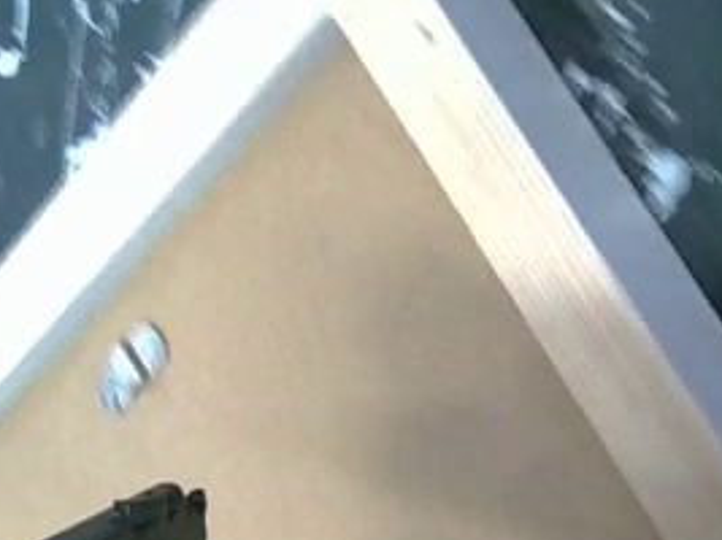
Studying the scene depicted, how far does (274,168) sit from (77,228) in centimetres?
4.3

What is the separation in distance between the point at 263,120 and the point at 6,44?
78 mm

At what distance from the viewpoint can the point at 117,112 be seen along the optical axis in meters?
0.23

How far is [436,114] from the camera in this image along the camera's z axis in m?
0.17

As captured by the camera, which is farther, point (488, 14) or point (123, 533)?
point (488, 14)

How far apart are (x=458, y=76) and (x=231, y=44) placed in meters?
0.04

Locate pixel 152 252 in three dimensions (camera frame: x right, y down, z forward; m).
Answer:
(-0.035, -0.003, 0.218)

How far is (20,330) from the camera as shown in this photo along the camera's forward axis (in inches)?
9.26

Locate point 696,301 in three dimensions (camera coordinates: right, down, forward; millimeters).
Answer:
(47, 4, 161)

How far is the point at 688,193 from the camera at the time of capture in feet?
0.53

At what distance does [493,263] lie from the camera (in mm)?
164

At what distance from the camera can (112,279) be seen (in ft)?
0.73

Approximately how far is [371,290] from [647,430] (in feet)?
0.18

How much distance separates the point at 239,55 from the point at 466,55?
40 millimetres

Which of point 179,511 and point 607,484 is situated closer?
point 179,511

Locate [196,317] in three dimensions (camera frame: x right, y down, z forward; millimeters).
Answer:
(-28, 9, 214)

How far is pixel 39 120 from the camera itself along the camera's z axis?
0.811 ft

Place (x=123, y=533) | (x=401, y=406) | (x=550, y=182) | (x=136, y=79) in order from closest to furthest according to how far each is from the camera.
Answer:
(x=123, y=533) → (x=550, y=182) → (x=401, y=406) → (x=136, y=79)

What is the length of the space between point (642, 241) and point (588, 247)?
0.038ft

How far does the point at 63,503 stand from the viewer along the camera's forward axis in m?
0.24

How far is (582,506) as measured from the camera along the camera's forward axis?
171 millimetres

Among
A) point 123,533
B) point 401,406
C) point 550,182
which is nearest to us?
point 123,533

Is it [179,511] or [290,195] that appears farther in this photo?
[290,195]
